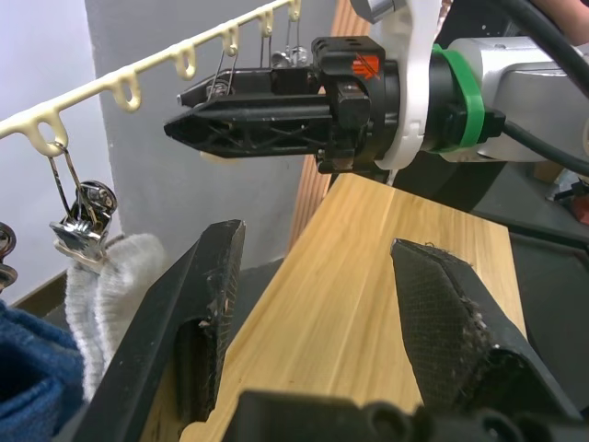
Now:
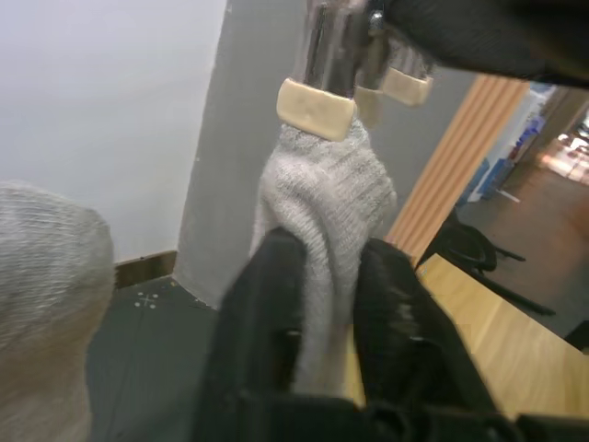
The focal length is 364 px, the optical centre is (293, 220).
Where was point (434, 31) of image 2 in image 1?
moved
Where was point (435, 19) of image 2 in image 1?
moved
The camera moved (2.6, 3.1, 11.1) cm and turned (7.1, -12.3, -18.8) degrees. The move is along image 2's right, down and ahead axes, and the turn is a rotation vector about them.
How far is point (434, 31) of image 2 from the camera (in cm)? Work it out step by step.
Match in image 1: it moved, so can't triangulate
Estimated depth ≈ 7.6 cm
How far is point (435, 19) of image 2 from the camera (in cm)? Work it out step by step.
Match in image 1: it moved, so can't triangulate
Estimated depth ≈ 7.5 cm
